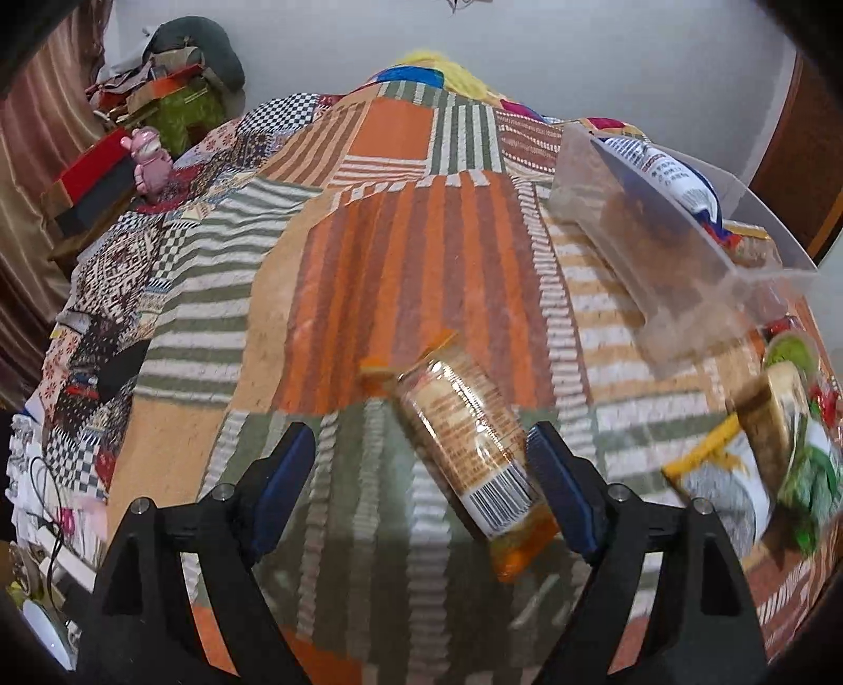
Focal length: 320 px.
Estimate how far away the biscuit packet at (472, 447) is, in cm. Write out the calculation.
Physical size ≈ 3.8 cm
Edges: (438, 471), (517, 418)
Size in pixels = sqrt((517 - 438)^2 + (471 - 418)^2) = 95 px
Depth = focal length * physical size / size in pixels = 320 * 3.8 / 95 = 12.8 cm
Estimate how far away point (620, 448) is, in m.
0.128
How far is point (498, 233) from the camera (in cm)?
20.9
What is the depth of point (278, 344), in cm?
20.0
